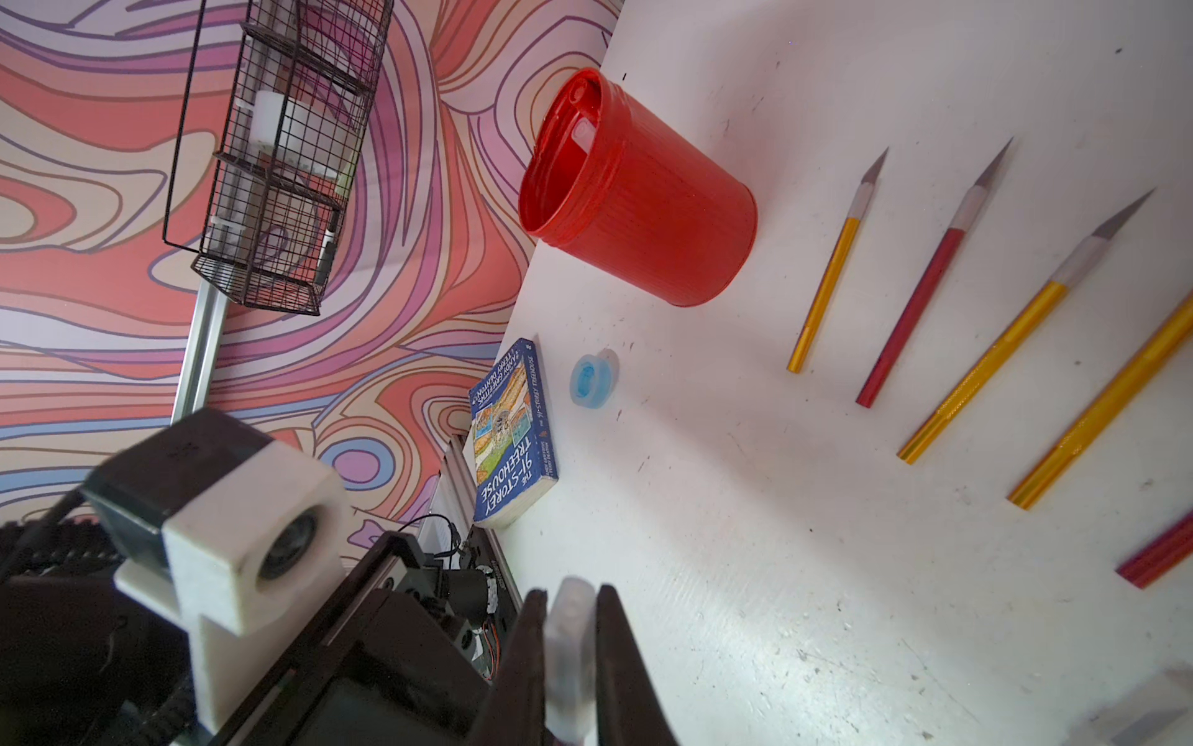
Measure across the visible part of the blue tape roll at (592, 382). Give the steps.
True span ≈ 5.2 cm
Edges: (588, 407), (596, 354)
Apparent span = √((596 - 588)² + (407 - 354)²) = 54 px
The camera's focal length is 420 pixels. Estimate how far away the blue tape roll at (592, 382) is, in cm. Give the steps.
Depth = focal length × true span / apparent span = 420 × 5.2 / 54 = 40.4 cm
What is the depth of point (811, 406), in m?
0.260
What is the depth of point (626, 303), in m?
0.435
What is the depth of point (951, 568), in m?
0.193
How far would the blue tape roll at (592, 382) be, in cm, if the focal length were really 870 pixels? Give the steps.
Depth = focal length × true span / apparent span = 870 × 5.2 / 54 = 83.8 cm
